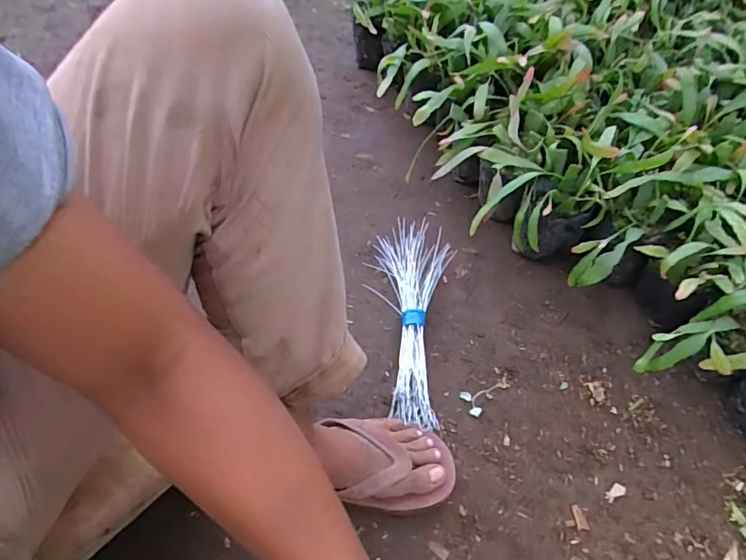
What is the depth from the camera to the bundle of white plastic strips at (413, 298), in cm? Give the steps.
Opposite edges: (415, 221), (402, 421)
Actual size across the line of sight ≈ 27.1 cm
Size in pixels = √((415 - 402)² + (421 - 221)²) = 200 px
Focal length ≈ 470 px
Distance from the camera = focal length × actual size / size in pixels = 470 × 27.1 / 200 = 63.7 cm
